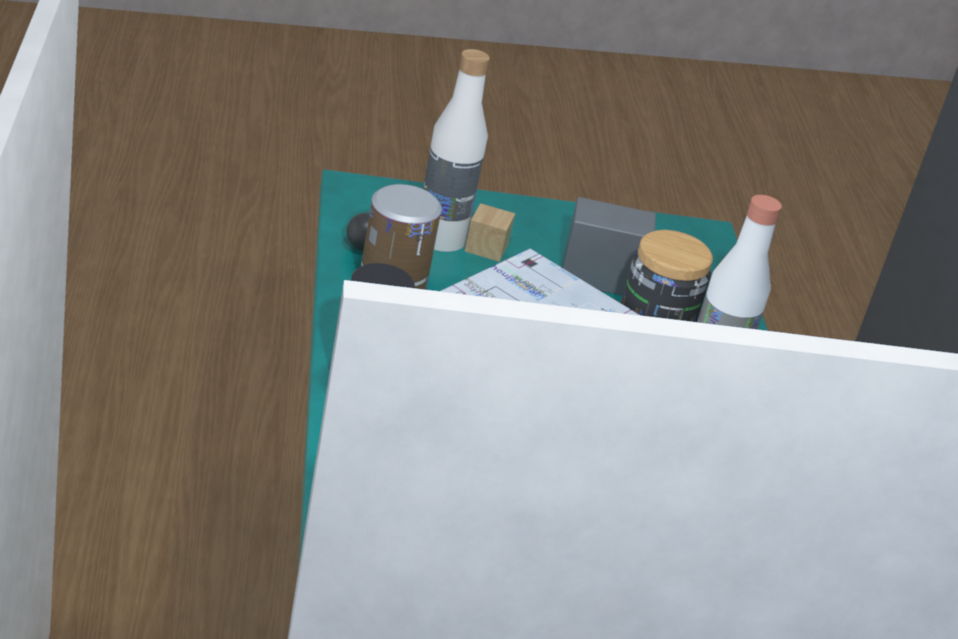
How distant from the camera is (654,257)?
5.572 ft

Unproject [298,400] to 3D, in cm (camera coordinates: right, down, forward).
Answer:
(-32.3, 14.5, 296.4)

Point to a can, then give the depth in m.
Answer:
(403, 230), 1.718 m

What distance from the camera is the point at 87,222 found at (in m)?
3.32

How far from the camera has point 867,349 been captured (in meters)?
1.15

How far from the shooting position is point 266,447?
284.3 cm

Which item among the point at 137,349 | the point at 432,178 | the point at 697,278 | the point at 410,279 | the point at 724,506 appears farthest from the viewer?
the point at 137,349

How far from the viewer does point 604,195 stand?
3.79 m

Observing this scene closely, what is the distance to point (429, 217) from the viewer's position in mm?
1723

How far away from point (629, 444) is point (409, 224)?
1.977 ft

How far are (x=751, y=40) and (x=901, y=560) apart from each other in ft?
11.22

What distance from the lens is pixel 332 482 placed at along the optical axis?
1.18m

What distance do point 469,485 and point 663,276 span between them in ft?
1.89

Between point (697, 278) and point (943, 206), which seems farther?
point (943, 206)

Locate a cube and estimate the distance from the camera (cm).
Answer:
(489, 232), 186.8 cm

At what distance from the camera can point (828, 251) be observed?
3.76 metres

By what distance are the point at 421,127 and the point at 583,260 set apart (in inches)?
82.86

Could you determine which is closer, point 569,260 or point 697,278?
point 697,278

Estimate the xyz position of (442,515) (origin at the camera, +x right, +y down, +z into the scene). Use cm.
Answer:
(-2.6, 14.1, 119.8)
